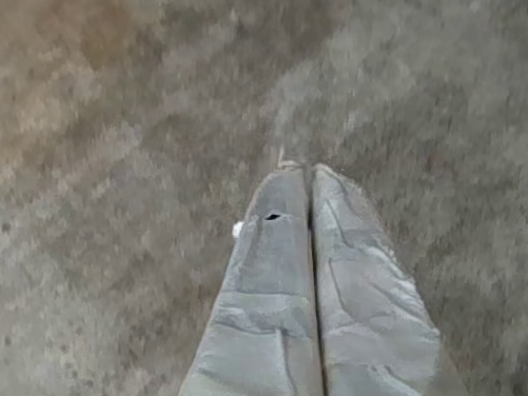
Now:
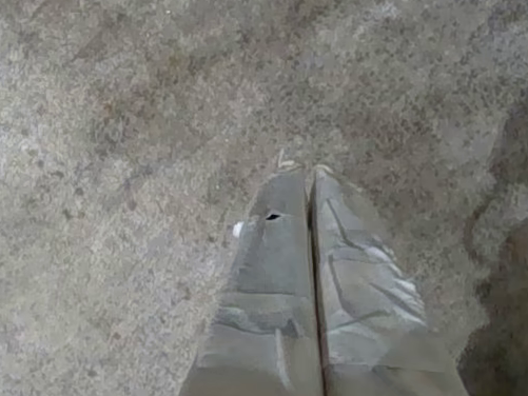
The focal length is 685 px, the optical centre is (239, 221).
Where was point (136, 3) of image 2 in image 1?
[158, 248]
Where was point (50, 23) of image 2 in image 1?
[91, 263]
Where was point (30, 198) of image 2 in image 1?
out of view
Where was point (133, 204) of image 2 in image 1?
out of view
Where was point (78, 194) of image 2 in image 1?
out of view
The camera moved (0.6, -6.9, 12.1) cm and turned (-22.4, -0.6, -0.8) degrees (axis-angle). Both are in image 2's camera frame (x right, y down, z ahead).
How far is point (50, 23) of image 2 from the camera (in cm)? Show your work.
Match in image 1: (91, 263)
Lens distortion: small
Without the rotation = (91, 263) rotated by (22.4, 0.6, 0.8) degrees = (92, -15)
Parallax in x = 92 - 50 = 42 px
Pixels from centre = 92 - 239 = -147 px
Depth = (focal length * move right - pixels from centre * move ahead) / parallax = (685 * 0.6 - (-147) * 12.1) / 42 = (411 - (-1778.7)) / 42 = 2189.7 / 42 = 52.1 cm
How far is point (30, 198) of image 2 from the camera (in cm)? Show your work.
Match in image 1: out of view, so can't triangulate
Depth by eye ≈ 53.8 cm
